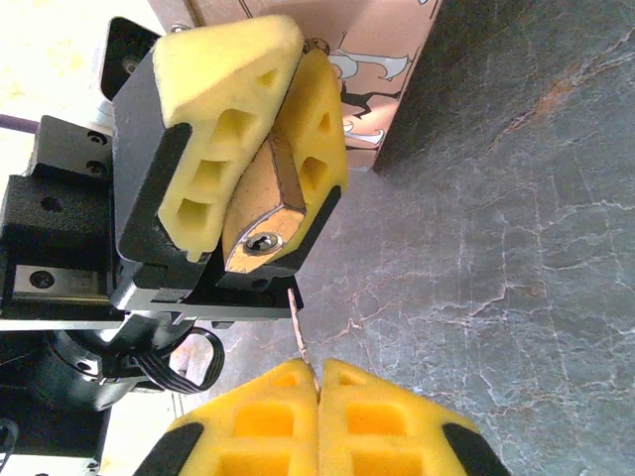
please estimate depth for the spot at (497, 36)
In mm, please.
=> 174 mm
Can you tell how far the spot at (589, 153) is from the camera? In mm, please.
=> 125 mm
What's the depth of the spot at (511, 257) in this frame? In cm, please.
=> 14.3 cm
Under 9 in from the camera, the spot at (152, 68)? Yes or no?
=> Yes
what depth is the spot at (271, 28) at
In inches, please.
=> 3.8 in
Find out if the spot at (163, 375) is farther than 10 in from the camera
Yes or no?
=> No
